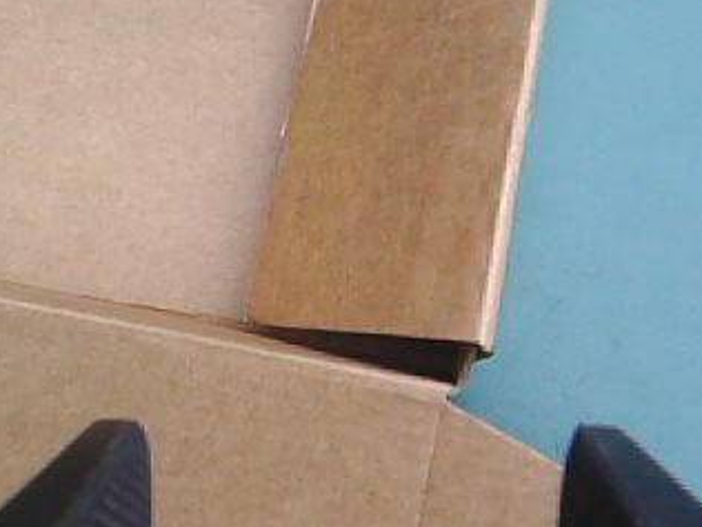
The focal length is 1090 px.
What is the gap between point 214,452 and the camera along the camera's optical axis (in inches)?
9.09

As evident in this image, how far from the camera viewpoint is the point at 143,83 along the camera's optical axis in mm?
366

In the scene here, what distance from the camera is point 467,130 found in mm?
263

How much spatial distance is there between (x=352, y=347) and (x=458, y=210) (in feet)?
0.206

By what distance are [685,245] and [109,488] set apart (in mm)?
283

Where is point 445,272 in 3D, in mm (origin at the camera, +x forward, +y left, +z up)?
(254, -22, -2)

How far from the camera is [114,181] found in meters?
0.361

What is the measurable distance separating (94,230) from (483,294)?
165mm

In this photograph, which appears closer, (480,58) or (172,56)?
(480,58)

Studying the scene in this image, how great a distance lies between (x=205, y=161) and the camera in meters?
0.362

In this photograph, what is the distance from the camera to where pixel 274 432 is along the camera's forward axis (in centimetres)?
23.1

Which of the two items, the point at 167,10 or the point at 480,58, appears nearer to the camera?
the point at 480,58

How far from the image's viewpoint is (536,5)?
254 mm

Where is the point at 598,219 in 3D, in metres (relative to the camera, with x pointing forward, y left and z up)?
(0.357, -0.080, 0.015)

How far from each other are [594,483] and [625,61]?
281mm

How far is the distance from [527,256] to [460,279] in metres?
0.114

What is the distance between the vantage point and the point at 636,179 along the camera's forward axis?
35.9 cm

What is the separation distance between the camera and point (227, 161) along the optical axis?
14.26 inches

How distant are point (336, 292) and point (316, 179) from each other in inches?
1.86

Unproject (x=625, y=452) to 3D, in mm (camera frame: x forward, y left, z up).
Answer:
(113, -28, -19)
